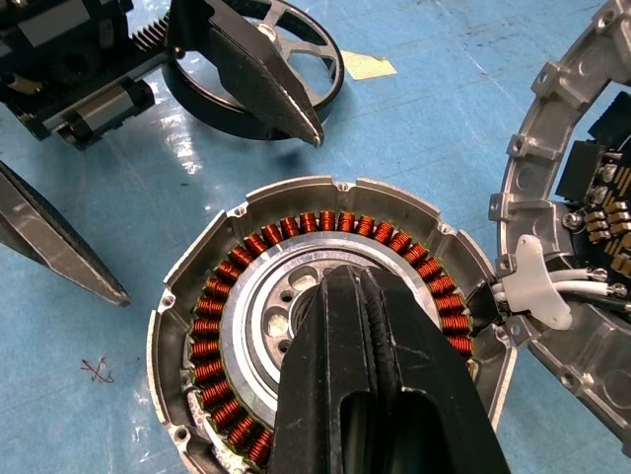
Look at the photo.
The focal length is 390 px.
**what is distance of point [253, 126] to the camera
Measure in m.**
0.165

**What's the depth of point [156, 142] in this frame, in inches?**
7.1

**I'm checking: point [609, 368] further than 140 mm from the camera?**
Nope

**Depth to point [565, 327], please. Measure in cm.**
8.7

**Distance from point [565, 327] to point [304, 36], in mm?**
183

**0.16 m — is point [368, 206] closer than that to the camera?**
Yep

